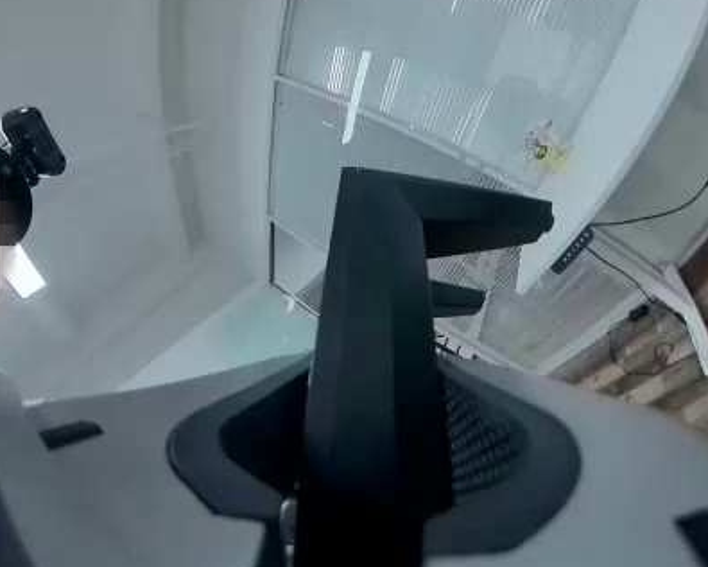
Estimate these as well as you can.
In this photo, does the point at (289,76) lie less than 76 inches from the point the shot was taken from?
Yes
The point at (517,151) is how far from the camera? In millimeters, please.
The camera is 908 millimeters from the point at (517,151).
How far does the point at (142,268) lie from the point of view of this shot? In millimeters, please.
Roughly 2439 millimeters.
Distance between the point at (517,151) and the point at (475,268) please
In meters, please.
~0.674 meters
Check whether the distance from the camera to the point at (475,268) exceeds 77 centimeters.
Yes
